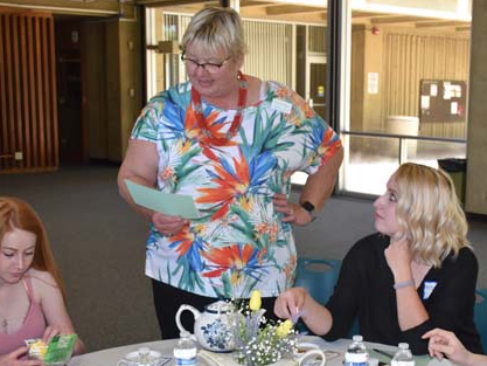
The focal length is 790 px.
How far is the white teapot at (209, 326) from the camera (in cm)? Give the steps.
Edges: (175, 323), (234, 323)
Real size ≈ 17.6 cm
Size in pixels = 234 - 175 = 59 px
Depth = focal length × real size / size in pixels = 790 × 17.6 / 59 = 235.7 cm
